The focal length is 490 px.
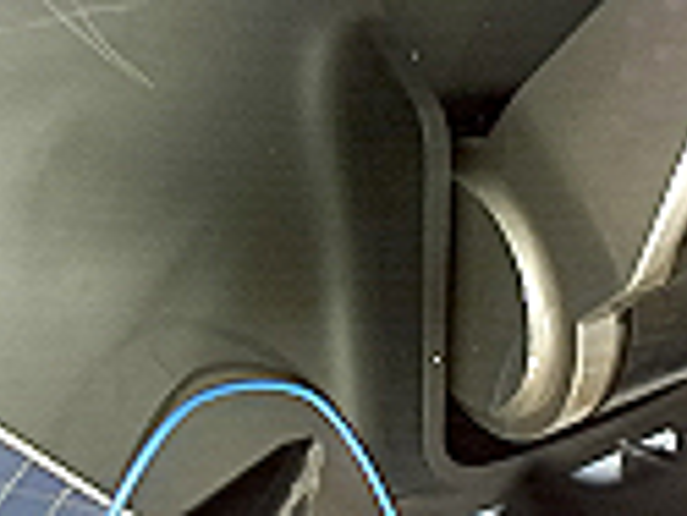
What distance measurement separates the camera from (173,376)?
202 mm

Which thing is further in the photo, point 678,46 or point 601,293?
point 601,293

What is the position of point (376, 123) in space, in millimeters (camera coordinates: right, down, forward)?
(13, -53, 193)

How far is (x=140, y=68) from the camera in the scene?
17.9cm

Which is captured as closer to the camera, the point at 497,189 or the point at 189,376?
the point at 497,189

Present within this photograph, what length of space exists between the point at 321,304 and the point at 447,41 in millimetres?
151

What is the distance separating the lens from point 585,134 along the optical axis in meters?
0.14

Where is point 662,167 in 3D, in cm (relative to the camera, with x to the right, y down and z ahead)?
(8.6, -2.4, 12.8)

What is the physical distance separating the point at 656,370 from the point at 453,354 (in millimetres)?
79

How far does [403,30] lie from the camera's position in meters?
0.24

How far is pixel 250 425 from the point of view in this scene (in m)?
0.22

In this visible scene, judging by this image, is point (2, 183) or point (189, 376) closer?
point (2, 183)

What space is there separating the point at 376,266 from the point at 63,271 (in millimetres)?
118

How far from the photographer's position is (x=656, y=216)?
0.430 feet

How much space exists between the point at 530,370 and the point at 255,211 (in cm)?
12.2

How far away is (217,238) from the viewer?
19.8 centimetres

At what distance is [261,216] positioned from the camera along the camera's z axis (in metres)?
0.20
